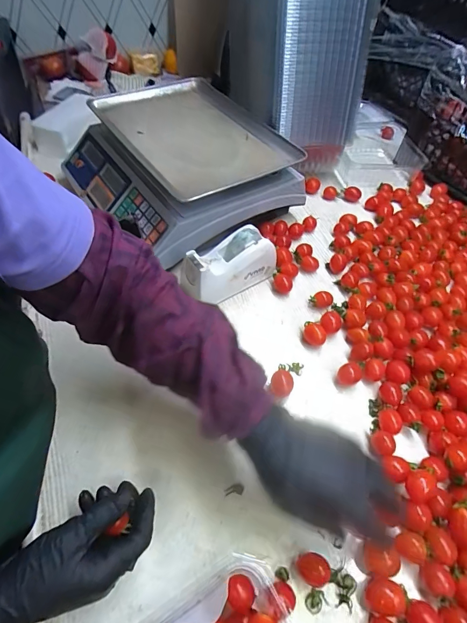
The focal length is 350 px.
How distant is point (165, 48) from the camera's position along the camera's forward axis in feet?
3.577

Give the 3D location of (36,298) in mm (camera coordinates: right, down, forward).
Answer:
(-162, -10, 288)

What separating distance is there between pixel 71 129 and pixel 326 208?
2.438 feet

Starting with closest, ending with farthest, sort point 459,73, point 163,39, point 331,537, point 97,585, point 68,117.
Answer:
point 97,585 < point 331,537 < point 459,73 < point 68,117 < point 163,39

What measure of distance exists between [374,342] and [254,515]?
26.0 cm

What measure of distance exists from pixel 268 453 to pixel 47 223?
239 millimetres

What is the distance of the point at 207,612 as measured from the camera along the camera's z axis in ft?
0.951

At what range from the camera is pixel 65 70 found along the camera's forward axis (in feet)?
3.283

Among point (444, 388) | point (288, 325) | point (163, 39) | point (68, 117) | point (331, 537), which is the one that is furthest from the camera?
point (163, 39)

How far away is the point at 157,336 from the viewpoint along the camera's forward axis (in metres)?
0.302

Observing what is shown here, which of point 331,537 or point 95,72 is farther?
point 95,72

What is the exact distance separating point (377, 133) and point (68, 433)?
0.941m

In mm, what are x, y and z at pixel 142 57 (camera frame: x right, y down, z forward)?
(-277, -777, 1072)

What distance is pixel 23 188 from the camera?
229 millimetres

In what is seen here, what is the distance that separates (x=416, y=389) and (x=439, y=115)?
0.557 metres

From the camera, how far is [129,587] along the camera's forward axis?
314mm

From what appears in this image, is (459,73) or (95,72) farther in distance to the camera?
(95,72)

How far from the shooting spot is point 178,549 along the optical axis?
1.085ft

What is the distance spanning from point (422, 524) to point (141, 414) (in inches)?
12.34

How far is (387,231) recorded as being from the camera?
2.041 ft

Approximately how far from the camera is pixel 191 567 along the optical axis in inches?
12.61

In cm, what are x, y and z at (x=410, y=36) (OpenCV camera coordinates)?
(41.1, -63.7, 81.3)

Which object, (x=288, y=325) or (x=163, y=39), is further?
(x=163, y=39)
